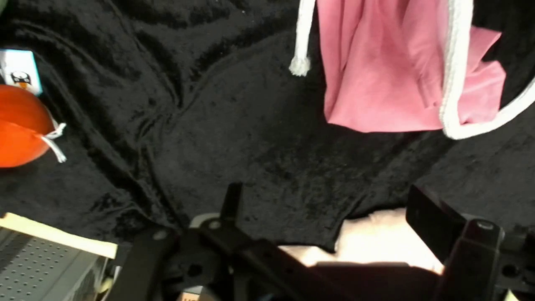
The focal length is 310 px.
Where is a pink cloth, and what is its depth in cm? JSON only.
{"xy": [381, 36], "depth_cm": 25.3}
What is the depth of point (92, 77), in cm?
30.4
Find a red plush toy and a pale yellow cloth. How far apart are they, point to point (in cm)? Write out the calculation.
Red plush toy: pixel (30, 128), depth ≈ 27.4 cm
Pale yellow cloth: pixel (14, 222), depth ≈ 37.4 cm
Difference in the image plane ≈ 14.5 cm
Depth difference = 37.4 - 27.4 = 10.0 cm
Straight-line distance = √(difference in the image plane² + depth difference²) = √(14.5² + 10.0²) = 17.6 cm
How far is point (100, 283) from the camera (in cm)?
143.6
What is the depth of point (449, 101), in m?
0.24
